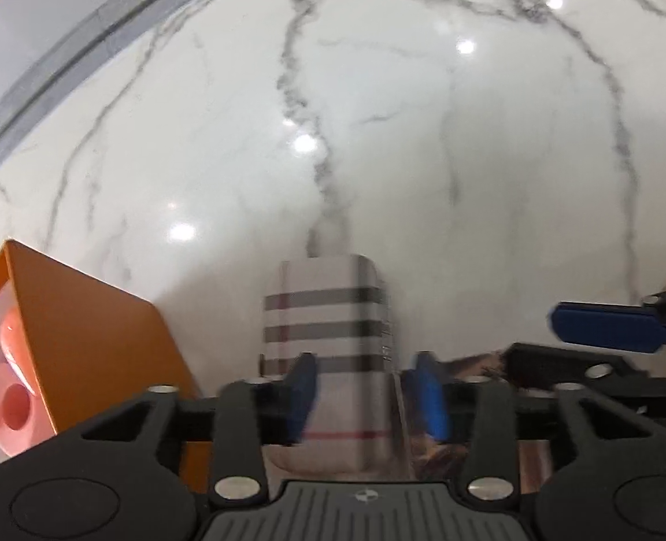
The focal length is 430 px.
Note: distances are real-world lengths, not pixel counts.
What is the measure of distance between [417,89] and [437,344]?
0.159 m

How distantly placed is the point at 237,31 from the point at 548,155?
0.259 metres

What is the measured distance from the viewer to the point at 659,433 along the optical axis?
60 millimetres

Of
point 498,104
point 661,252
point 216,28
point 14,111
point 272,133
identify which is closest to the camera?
point 661,252

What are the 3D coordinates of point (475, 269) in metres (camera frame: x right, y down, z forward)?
(0.073, 0.000, 0.213)

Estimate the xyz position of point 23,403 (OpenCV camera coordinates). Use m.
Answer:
(-0.166, 0.071, 0.178)

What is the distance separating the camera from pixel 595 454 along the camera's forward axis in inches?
2.35

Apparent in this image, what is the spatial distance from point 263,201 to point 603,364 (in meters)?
0.202

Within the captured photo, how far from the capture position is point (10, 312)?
0.496 feet

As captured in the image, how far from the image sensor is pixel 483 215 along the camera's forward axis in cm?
22.0

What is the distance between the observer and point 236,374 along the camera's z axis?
0.227 meters

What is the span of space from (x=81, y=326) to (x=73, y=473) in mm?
124

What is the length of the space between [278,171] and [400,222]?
83 millimetres

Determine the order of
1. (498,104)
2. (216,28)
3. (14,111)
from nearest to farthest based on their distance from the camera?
(498,104) → (216,28) → (14,111)

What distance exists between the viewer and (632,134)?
211 millimetres

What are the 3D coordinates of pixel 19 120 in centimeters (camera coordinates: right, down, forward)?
(-101.6, -46.5, 105.0)

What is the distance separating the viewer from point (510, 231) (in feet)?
0.703

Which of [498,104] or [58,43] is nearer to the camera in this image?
[498,104]

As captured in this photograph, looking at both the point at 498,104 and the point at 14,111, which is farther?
the point at 14,111

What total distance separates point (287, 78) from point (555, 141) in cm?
18.3

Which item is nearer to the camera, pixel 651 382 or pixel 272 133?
pixel 651 382

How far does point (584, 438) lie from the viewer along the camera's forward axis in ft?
0.212

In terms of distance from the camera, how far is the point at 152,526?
5.1 cm
